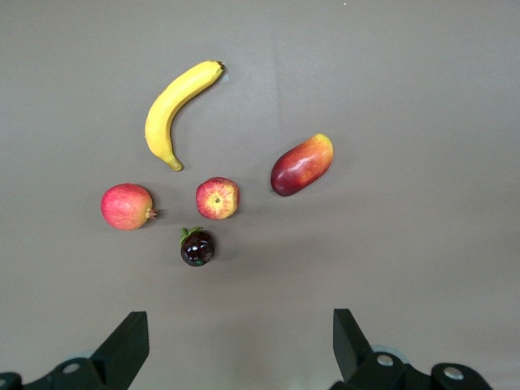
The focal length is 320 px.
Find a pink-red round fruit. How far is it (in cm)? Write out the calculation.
Location: (127, 205)
Edge pixels: (104, 217), (150, 195)
Size in the image = sqrt((150 - 104)^2 + (217 - 195)^2) = 51 px
True size: about 7.8 cm
Depth = focal length * true size / size in the image = 320 * 7.8 / 51 = 48.9 cm
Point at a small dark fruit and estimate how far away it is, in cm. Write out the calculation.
Location: (197, 243)
Edge pixels: (197, 227), (197, 266)
Size in the image = 266 - 227 = 39 px
True size: about 6.7 cm
Depth = focal length * true size / size in the image = 320 * 6.7 / 39 = 55.0 cm
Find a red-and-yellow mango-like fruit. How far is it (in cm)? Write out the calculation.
Location: (304, 164)
Edge pixels: (272, 185), (332, 145)
Size in the image = sqrt((332 - 272)^2 + (185 - 145)^2) = 72 px
True size: about 11.6 cm
Depth = focal length * true size / size in the image = 320 * 11.6 / 72 = 51.6 cm
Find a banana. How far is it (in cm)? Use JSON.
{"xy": [206, 72], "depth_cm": 48.4}
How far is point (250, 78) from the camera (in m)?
0.518
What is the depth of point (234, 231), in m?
0.569
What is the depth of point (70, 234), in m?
0.565
